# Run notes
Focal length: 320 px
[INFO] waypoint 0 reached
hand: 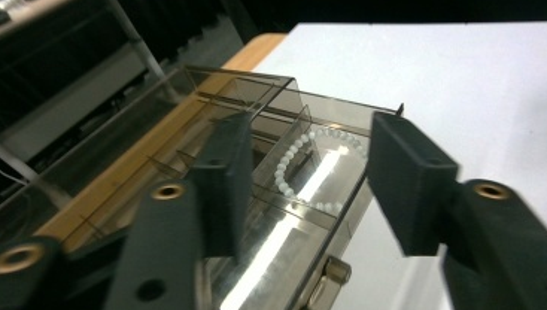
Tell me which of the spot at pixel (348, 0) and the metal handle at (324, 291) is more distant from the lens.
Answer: spot at pixel (348, 0)
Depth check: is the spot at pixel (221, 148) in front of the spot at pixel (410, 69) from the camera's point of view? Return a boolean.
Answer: True
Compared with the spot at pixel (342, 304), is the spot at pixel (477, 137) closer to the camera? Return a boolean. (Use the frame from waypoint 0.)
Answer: False
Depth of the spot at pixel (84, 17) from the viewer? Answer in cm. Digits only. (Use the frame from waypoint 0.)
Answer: 160.1
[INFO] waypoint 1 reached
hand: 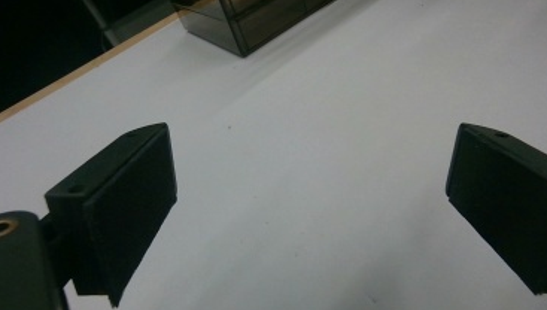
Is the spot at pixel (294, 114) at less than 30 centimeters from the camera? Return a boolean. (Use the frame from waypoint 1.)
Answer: True
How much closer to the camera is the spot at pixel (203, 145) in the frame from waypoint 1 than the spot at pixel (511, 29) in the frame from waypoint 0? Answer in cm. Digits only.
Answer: 12.9
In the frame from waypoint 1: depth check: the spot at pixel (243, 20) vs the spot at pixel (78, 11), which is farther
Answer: spot at pixel (78, 11)
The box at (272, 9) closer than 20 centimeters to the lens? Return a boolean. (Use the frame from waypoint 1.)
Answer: False
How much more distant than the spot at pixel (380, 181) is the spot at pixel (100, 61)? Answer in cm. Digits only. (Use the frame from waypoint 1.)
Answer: 25.6
